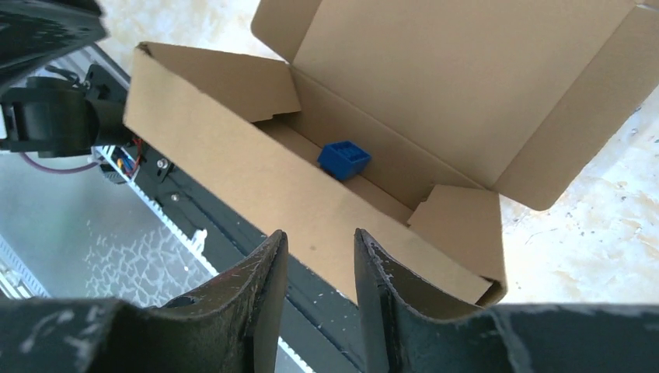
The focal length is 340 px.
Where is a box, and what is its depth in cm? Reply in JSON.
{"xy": [481, 92], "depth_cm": 31.1}
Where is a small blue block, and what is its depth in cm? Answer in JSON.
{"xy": [344, 158], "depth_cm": 31.0}
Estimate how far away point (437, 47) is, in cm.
31.9
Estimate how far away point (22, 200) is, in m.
0.630
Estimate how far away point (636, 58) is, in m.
0.266
